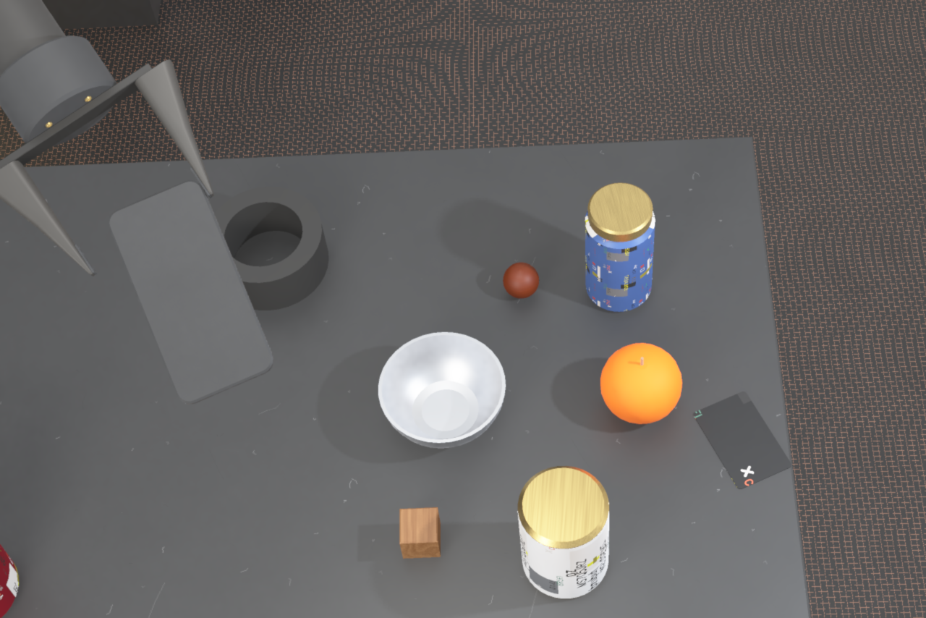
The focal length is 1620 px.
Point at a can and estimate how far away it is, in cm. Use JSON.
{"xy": [564, 531], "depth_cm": 129.6}
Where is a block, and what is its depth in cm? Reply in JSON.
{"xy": [419, 532], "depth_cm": 138.9}
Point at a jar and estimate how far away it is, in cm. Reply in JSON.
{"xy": [619, 247], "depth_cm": 144.3}
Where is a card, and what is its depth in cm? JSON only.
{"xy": [742, 440], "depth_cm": 145.2}
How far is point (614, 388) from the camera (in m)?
1.429
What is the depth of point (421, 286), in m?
1.568
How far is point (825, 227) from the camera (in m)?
2.671
